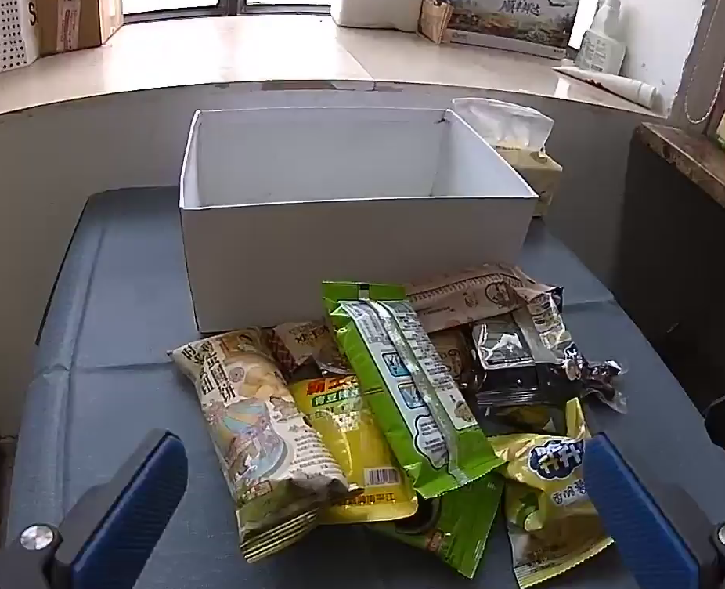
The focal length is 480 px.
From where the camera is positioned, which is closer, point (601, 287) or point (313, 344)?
point (313, 344)

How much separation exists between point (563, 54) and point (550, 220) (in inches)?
16.90

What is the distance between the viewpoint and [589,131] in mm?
682

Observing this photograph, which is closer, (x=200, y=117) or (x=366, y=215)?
(x=366, y=215)

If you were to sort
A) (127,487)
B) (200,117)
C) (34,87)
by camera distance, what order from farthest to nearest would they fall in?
(34,87)
(200,117)
(127,487)

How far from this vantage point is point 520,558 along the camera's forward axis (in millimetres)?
265

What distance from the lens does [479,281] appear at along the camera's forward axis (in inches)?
14.67

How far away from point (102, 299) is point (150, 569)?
26.2cm

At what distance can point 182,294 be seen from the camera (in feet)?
1.406

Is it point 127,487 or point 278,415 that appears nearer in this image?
point 127,487

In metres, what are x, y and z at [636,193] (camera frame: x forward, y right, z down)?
(0.795, 0.520, -0.194)

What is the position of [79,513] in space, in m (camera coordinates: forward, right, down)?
(0.076, -0.056, 0.043)

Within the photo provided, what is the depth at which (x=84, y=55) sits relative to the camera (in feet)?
2.097

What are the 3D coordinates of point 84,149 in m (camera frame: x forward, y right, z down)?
(0.513, -0.350, -0.180)

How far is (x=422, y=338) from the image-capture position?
327 mm

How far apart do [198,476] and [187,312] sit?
16.3 cm

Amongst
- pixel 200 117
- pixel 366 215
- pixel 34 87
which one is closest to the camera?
pixel 366 215

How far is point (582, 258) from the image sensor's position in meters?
0.877

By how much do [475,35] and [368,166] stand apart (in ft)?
1.672

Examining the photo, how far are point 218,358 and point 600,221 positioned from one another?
2.497ft

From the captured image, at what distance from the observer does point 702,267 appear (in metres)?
1.023

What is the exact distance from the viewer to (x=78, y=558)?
0.065 m

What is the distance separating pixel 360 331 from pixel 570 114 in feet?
1.854
